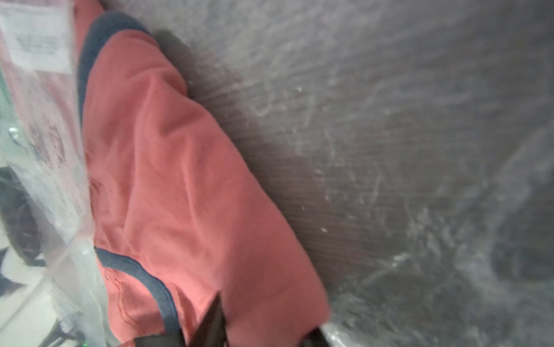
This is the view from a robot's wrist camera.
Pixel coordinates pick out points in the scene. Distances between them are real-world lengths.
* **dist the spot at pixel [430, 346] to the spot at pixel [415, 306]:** 0.014 metres
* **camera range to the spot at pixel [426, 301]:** 0.069 metres
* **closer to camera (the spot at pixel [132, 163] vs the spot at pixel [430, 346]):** The spot at pixel [430, 346]
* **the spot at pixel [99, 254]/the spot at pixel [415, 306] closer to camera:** The spot at pixel [415, 306]
